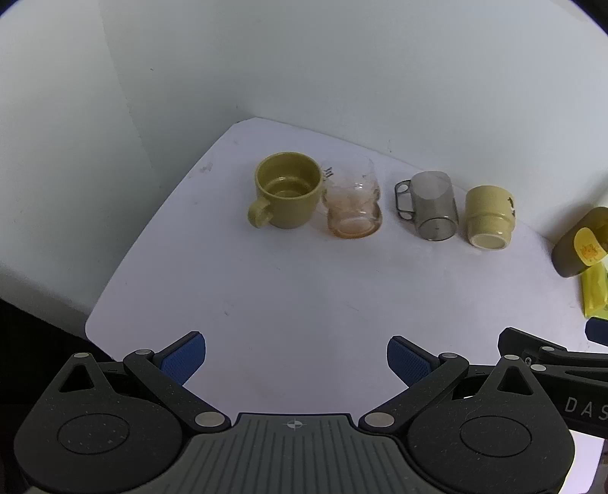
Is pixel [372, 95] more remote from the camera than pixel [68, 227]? No
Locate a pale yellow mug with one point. [488, 216]
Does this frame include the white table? Yes
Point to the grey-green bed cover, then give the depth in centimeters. Not visible
